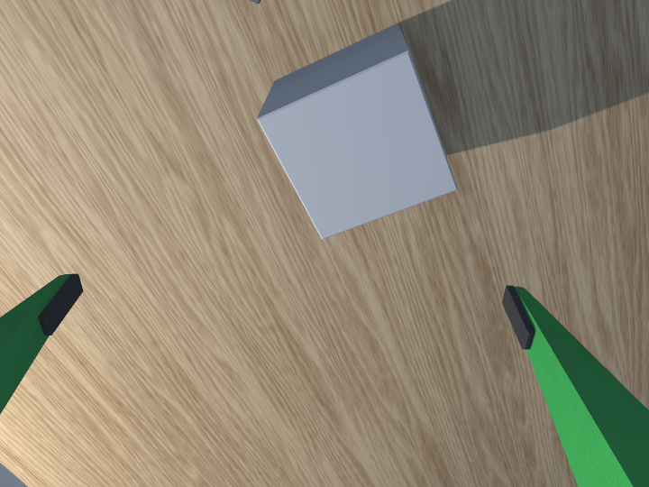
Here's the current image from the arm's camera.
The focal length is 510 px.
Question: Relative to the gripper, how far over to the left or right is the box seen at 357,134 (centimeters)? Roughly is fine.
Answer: Right 2 cm

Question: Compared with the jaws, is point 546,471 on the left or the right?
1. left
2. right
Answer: 2.

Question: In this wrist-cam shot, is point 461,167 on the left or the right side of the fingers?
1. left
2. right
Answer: 2.

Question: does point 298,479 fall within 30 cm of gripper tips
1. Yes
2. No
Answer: 2.

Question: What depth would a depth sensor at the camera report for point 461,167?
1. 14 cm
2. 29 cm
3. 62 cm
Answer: 2.

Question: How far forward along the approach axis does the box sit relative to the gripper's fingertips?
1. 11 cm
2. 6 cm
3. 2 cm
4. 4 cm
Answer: 1.

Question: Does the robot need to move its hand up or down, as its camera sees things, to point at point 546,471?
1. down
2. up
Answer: 1.

